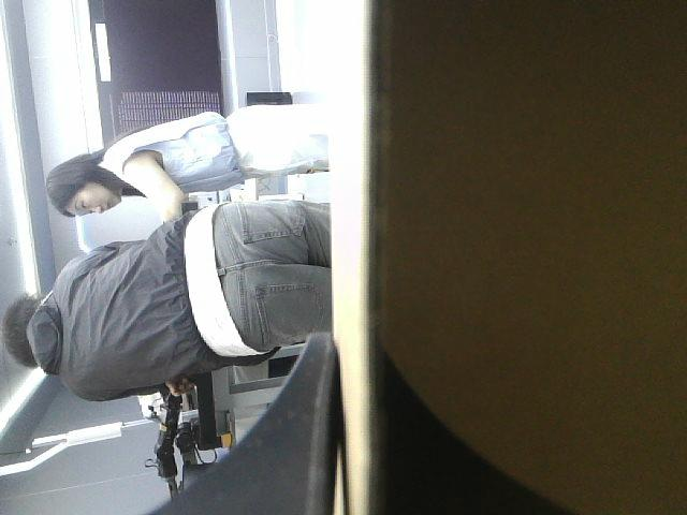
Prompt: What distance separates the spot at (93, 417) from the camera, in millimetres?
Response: The spot at (93, 417) sits about 3453 mm away.

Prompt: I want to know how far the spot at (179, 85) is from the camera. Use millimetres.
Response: Approximately 3548 mm.

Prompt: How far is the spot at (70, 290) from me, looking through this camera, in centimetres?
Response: I'd say 125.4 cm.

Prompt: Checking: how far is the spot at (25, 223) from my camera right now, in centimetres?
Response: About 360.1 cm.

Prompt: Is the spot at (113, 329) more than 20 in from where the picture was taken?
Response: yes

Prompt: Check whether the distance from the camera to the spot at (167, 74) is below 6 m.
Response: yes

